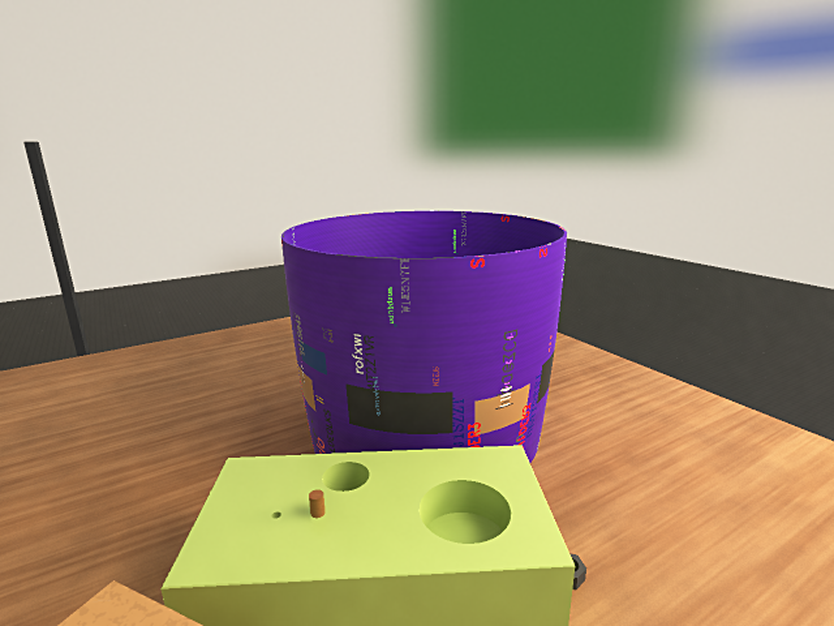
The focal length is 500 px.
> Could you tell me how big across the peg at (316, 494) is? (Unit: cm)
0.7
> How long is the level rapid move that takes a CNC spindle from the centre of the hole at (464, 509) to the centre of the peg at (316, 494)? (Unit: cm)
7.0
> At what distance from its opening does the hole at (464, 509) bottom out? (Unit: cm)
2.1
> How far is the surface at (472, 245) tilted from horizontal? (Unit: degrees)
89
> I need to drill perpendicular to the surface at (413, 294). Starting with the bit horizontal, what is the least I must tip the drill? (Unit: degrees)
0
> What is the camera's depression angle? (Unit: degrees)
19
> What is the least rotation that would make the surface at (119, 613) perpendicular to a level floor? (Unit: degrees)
90
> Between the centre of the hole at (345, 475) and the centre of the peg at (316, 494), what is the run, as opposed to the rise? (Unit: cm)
3.0
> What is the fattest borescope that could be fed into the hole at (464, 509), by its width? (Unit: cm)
4.4
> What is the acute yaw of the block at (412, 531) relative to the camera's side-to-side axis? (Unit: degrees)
3
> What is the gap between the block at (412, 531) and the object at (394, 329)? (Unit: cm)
1.8
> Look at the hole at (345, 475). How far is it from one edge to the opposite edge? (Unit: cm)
2.5
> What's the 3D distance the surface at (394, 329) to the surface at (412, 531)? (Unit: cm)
10.6
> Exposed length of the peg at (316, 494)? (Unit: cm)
1.1
